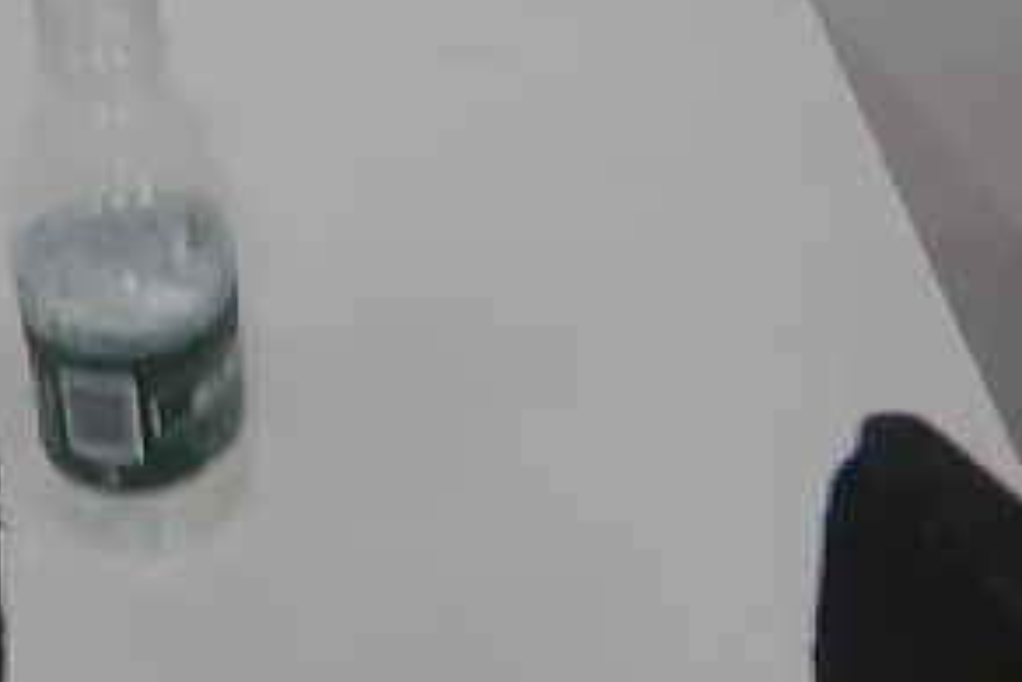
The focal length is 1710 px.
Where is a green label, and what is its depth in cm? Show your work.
Position in the image: (134, 421)
Edge pixels: (41, 415), (241, 385)
Span in pixels = sqrt((241 - 41)^2 + (415 - 385)^2) = 202 px
Actual span ≈ 5.6 cm
Distance = focal length * actual span / span in pixels = 1710 * 5.6 / 202 = 47.4 cm
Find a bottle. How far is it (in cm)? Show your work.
Position in the image: (124, 253)
Edge pixels: (11, 258), (232, 245)
Span in pixels = sqrt((232 - 11)^2 + (258 - 245)^2) = 221 px
Actual span ≈ 5.9 cm
Distance = focal length * actual span / span in pixels = 1710 * 5.9 / 221 = 45.7 cm
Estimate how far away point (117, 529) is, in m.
0.49
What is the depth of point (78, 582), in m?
0.49
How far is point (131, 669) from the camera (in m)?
0.47
